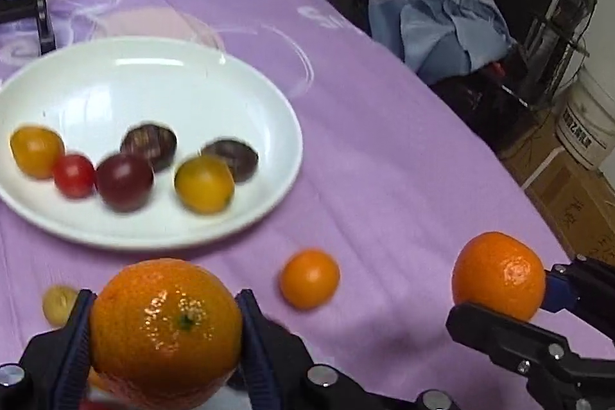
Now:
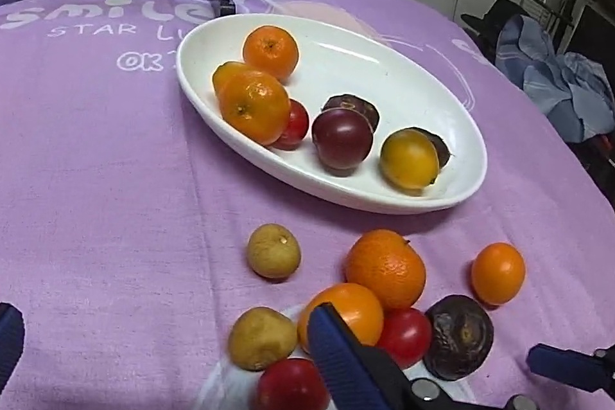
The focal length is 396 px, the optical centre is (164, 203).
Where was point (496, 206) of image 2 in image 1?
[325, 197]
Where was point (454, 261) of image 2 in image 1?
[264, 273]
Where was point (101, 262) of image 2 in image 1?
out of view
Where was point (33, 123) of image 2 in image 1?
out of view
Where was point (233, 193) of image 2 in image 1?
[37, 251]
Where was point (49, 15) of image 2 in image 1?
out of view
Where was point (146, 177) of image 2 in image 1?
out of view
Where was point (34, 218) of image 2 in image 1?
out of view
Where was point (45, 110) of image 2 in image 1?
out of view
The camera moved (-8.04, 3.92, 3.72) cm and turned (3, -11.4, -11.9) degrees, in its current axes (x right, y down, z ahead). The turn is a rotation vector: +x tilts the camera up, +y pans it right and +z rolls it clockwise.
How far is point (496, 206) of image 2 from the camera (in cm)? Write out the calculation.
In image 1: (325, 197)
Lens distortion: too large to triangulate
Depth by eye ≈ 23.1 cm
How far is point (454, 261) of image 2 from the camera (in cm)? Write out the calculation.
In image 1: (264, 273)
Lens distortion: too large to triangulate
Depth by eye ≈ 20.1 cm
